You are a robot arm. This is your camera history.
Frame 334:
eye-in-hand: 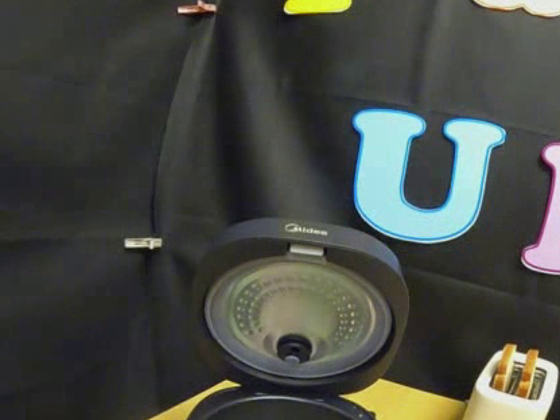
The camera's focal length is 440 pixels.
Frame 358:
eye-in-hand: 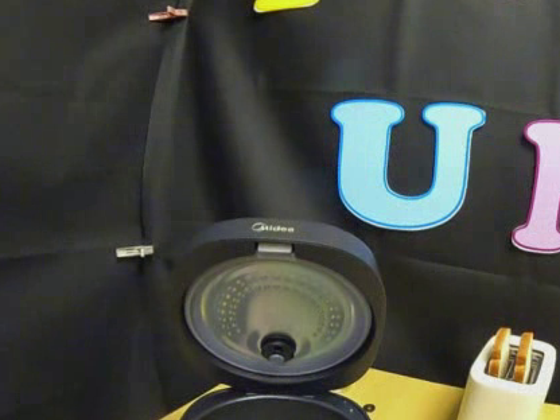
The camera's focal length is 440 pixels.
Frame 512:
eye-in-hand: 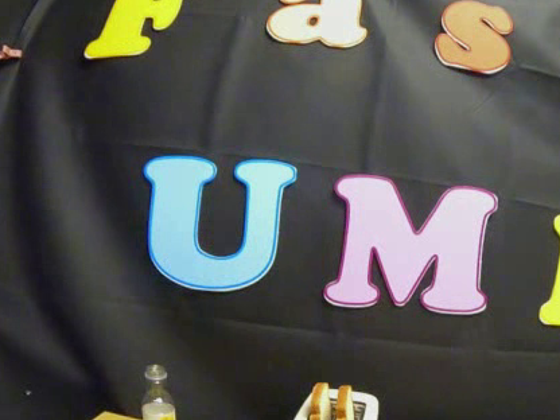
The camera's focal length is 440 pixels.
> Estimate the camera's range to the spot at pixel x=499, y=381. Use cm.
82.0 centimeters
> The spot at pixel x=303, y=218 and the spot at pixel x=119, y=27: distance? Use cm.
78.7 centimeters
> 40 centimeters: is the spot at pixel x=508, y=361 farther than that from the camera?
Yes
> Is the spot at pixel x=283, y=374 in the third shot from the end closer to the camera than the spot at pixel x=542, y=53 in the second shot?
Yes
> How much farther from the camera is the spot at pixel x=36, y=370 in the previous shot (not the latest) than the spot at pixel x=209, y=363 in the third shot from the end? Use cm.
36.7 centimeters
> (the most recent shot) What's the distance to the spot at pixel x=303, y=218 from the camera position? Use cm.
92.6 centimeters
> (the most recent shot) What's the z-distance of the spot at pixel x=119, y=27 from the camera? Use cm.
103.4 centimeters
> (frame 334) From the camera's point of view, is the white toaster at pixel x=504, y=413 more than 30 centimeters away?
Yes
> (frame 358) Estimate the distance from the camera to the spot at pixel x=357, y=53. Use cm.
96.2 centimeters
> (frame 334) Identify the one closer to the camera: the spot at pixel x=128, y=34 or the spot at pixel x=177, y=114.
The spot at pixel x=128, y=34
